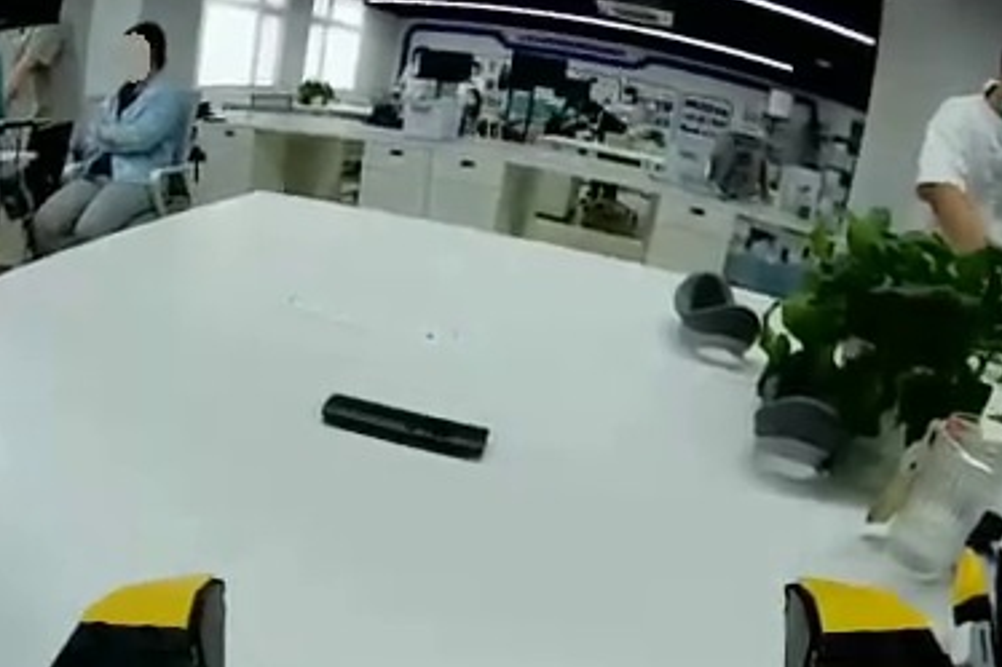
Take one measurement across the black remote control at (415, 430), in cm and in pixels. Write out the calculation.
Actual size ≈ 15.2 cm
Edge pixels: (322, 408), (486, 447)
Apparent size = sqrt((486 - 322)^2 + (447 - 408)^2) = 169 px
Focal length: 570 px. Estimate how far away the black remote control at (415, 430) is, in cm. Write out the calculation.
Depth = focal length * actual size / apparent size = 570 * 15.2 / 169 = 51.3 cm
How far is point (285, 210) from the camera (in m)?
1.167
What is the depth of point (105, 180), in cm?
168.0
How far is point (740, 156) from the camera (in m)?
2.731
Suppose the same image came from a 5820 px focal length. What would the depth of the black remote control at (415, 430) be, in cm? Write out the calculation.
Depth = focal length * actual size / apparent size = 5820 * 15.2 / 169 = 523.5 cm
